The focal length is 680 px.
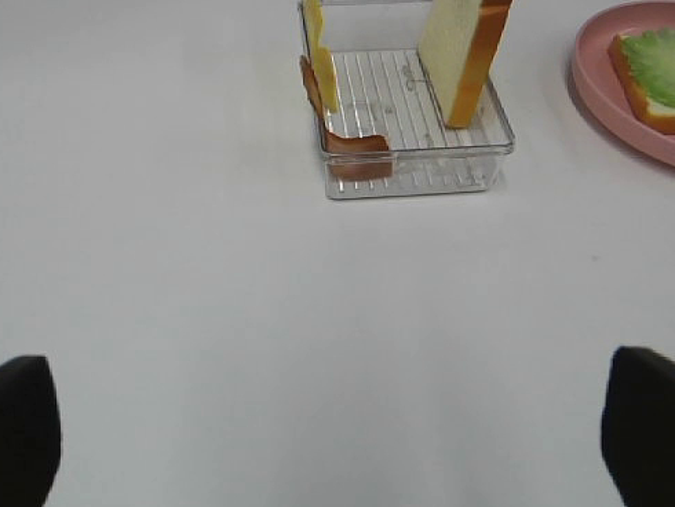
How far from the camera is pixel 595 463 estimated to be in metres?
0.372

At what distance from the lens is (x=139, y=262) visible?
1.437 feet

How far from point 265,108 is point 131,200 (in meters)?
0.134

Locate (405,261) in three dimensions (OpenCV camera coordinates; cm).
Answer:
(4.5, 0.5, 45.1)

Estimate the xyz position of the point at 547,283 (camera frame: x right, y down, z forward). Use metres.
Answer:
(0.136, 0.019, 0.445)

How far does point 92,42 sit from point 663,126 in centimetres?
47.0

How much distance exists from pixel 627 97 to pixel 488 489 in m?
0.349

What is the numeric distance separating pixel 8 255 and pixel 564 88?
1.462 ft

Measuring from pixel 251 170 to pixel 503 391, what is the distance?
234 mm

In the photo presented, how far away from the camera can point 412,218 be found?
18.66 inches

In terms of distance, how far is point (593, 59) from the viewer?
1.915 ft

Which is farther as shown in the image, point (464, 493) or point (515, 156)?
point (515, 156)

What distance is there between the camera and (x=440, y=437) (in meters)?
0.376

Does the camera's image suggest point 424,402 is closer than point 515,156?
Yes

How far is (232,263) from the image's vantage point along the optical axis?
44.1 cm

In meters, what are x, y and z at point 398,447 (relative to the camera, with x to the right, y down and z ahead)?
(0.033, 0.103, 0.371)

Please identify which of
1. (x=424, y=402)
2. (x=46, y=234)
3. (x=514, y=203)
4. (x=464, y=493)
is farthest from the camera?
(x=514, y=203)

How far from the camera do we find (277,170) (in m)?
0.496

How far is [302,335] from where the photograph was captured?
411 mm

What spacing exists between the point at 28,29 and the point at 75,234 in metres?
0.245

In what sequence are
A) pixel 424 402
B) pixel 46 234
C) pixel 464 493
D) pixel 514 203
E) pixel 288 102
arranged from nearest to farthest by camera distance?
pixel 464 493 → pixel 424 402 → pixel 46 234 → pixel 514 203 → pixel 288 102

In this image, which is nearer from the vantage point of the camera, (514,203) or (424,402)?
(424,402)

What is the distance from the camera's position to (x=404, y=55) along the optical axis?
590 millimetres
